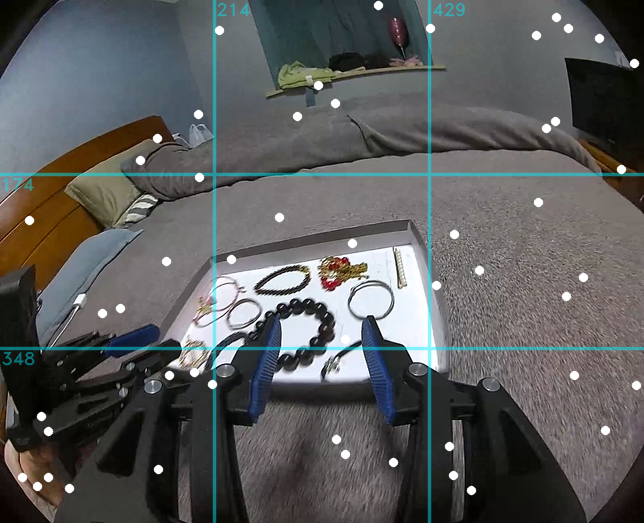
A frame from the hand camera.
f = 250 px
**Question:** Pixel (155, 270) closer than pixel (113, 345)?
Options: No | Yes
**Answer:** No

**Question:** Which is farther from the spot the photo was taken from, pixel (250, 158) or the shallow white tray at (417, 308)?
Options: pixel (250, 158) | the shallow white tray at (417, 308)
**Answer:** pixel (250, 158)

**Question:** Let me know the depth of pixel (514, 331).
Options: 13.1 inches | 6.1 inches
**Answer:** 6.1 inches

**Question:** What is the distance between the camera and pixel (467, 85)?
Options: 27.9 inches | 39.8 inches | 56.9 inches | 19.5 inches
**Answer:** 56.9 inches

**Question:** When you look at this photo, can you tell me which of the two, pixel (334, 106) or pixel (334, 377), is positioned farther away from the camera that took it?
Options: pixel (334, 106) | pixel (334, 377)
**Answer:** pixel (334, 106)

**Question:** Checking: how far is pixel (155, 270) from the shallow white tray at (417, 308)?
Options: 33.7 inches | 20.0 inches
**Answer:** 20.0 inches

